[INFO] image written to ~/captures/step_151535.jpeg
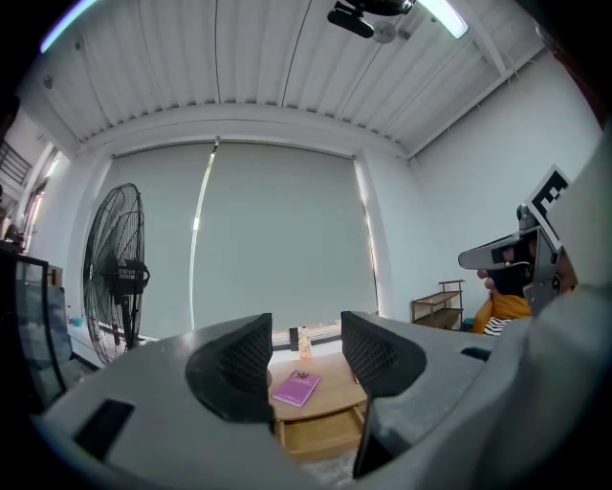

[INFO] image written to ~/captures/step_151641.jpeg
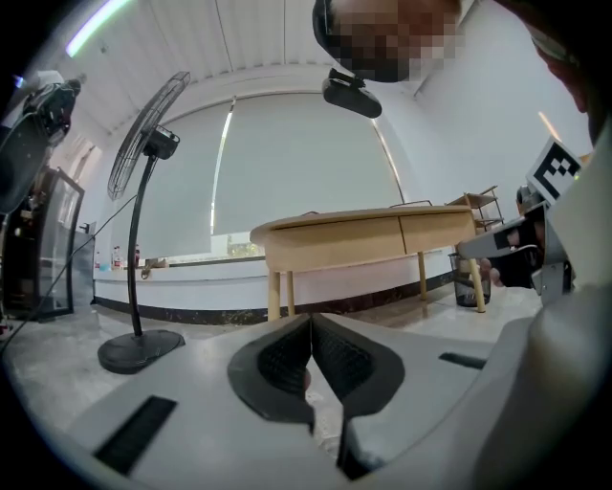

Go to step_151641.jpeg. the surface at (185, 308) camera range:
0.75 metres
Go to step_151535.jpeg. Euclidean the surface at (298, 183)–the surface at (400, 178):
1.47 metres
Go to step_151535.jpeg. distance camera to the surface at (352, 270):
1.40 metres
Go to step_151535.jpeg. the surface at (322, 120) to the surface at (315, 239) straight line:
1.48 metres
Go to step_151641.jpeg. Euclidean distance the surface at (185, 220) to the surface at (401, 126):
2.41 metres
